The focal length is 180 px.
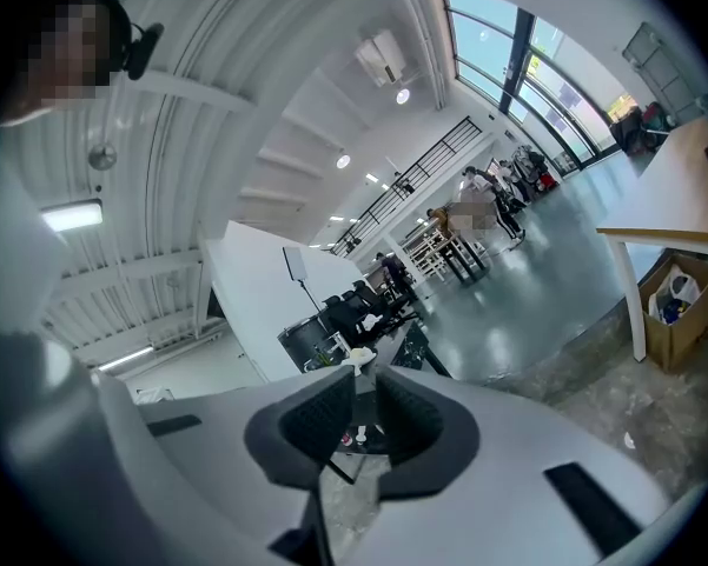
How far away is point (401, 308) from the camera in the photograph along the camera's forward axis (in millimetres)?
2929

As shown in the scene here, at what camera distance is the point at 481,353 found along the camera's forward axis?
121.6 cm

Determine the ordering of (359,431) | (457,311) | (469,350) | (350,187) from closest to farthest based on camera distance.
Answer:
(359,431) < (469,350) < (457,311) < (350,187)

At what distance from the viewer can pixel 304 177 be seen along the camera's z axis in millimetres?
6512

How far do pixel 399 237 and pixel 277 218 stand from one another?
18.004ft

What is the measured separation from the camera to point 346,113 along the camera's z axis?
14.880ft

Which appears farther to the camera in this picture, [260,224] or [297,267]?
[260,224]

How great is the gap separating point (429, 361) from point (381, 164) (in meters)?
7.107

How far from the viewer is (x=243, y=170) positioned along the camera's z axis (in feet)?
4.636

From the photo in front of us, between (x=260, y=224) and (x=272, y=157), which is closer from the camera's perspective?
(x=272, y=157)

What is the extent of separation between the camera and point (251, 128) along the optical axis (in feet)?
3.596

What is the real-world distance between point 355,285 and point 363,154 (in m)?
5.777

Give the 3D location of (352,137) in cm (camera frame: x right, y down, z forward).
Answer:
(-10.5, -561.7, 562.7)

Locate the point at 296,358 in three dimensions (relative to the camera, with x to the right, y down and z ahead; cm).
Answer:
(-74.3, 96.6, 213.2)

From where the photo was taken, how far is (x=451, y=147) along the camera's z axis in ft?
14.842

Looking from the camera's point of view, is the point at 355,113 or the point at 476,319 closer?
the point at 476,319

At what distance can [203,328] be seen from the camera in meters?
3.714

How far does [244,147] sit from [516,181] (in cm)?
576.7

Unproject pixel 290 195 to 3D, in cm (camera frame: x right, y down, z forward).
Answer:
(-276.4, -372.5, 693.4)

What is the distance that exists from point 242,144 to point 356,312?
263.5 cm

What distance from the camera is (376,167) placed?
19.820 feet

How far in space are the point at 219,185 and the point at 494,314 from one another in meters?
3.145

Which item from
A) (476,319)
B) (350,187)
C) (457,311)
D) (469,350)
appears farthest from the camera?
(350,187)
